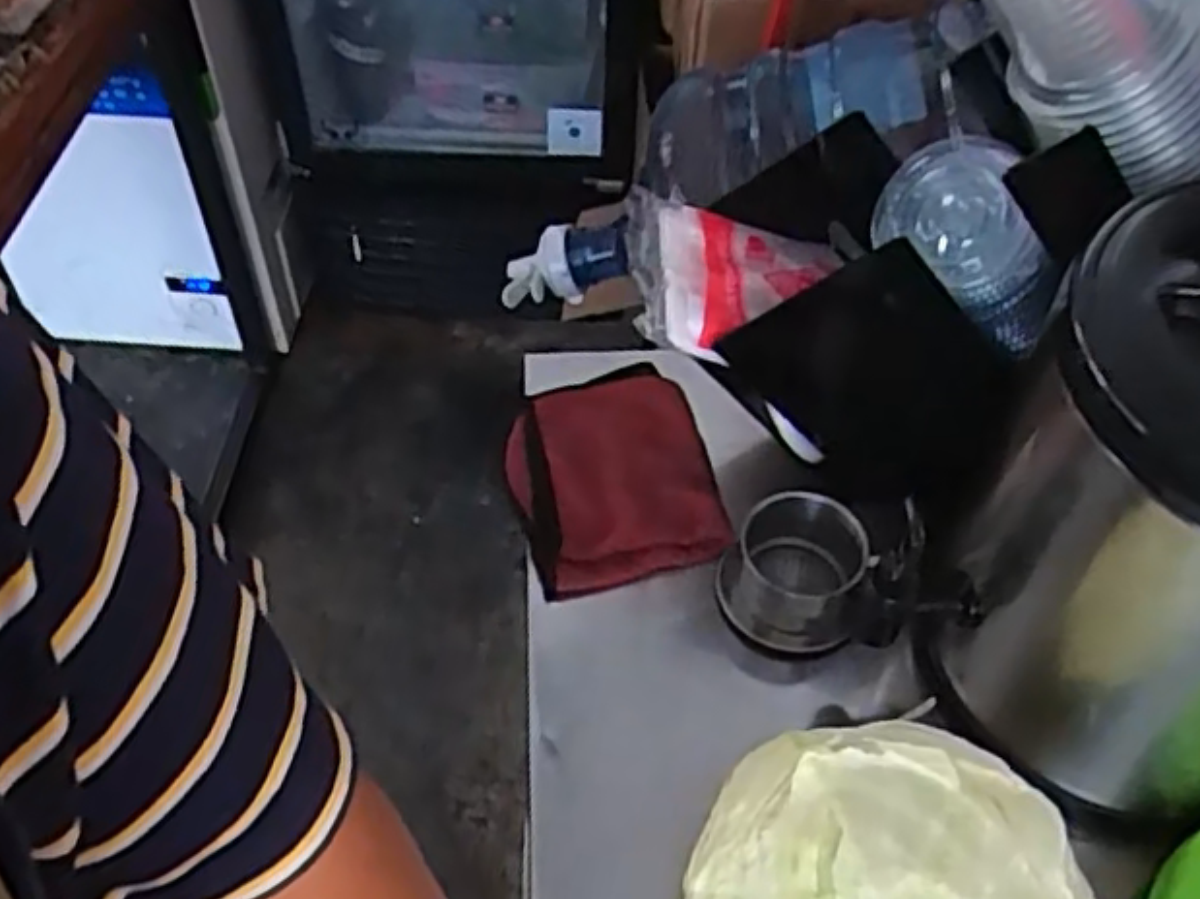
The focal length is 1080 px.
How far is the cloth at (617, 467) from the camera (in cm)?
72.6
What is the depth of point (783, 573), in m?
0.64
